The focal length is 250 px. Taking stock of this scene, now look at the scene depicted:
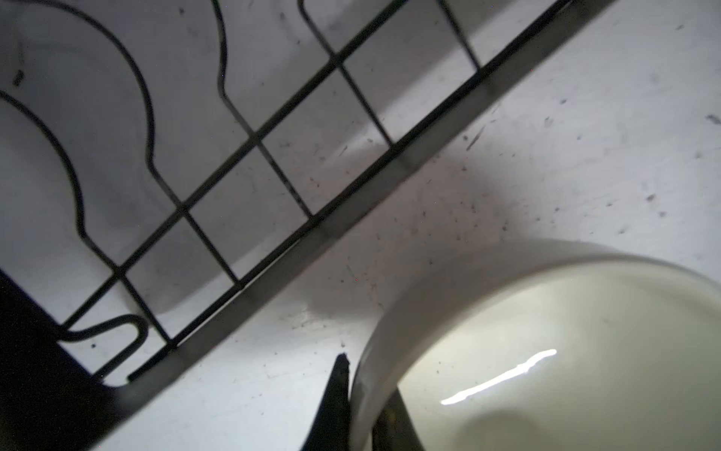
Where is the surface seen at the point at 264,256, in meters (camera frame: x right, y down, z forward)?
(-0.043, 0.015, 0.115)

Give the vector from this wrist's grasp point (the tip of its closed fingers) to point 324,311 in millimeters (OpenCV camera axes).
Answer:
(-16, -9, 30)

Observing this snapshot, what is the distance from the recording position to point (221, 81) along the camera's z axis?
9.8 centimetres

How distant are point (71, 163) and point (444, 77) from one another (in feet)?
0.51

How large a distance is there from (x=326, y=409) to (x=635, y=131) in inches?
6.26

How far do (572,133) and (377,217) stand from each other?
0.09 m

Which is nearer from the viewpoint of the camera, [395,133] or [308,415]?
[395,133]

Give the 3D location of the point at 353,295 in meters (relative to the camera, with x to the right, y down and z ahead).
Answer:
(-0.003, 0.034, 0.122)

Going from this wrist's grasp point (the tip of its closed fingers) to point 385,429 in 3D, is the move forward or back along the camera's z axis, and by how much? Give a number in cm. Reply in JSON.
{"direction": "back", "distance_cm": 3.2}

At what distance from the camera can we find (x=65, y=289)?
0.378 feet

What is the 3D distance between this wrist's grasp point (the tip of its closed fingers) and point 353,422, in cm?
2.8

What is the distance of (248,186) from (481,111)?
0.333 ft

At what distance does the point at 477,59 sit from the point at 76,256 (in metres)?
0.19

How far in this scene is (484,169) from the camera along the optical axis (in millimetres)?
111

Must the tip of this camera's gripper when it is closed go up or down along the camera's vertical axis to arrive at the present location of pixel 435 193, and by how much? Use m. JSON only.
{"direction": "up", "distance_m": 0.062}

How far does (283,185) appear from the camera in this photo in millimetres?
107

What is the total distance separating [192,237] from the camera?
11.1 centimetres

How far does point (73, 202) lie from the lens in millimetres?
107

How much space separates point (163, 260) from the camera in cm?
11.2

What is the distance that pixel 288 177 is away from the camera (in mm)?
106

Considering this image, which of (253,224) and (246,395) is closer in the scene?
(253,224)

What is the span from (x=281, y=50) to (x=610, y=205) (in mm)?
155

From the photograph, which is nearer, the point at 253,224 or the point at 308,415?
the point at 253,224

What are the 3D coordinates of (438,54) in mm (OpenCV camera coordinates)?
(31, -60, 99)

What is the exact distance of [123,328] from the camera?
0.394ft
